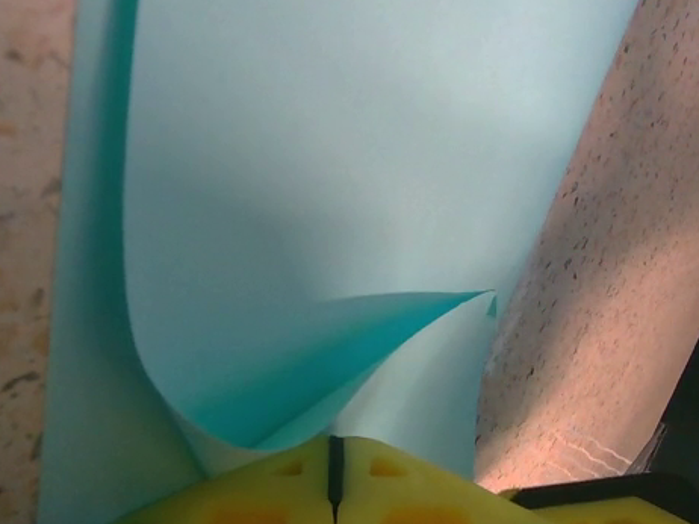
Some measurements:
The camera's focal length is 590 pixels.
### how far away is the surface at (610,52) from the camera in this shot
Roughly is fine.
Approximately 12 cm.

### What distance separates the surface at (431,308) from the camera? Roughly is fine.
Approximately 10 cm.

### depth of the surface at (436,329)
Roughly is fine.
Approximately 11 cm.

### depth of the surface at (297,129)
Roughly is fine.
Approximately 6 cm.

